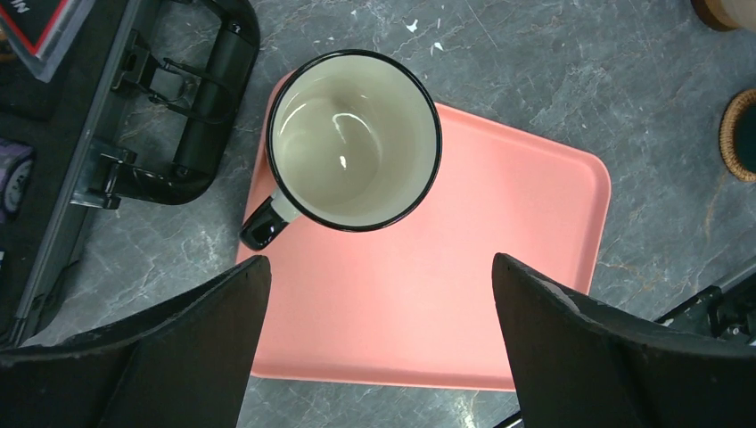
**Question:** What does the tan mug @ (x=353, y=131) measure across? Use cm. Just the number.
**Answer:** 8.6

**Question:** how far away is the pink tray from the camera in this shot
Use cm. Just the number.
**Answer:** 30.5

